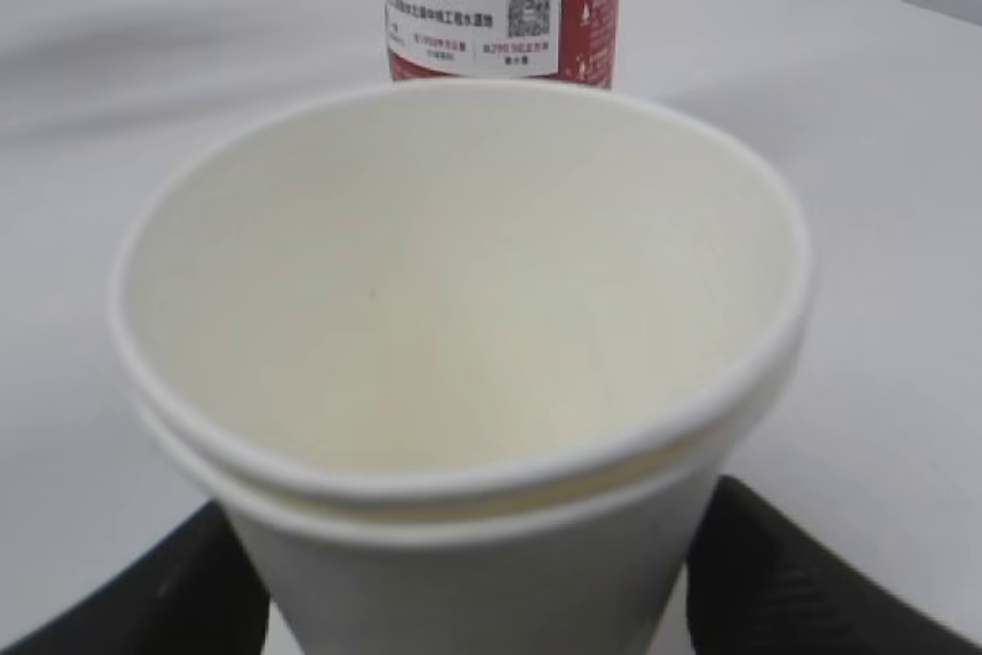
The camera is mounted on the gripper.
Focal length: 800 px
Should the photographer's focus distance for the bottle at x=503, y=40 be set nearer or farther compared with that for the cup? -> Farther
Which would a tape measure from the camera show a bigger reading for, the bottle at x=503, y=40 or the cup? -> The bottle
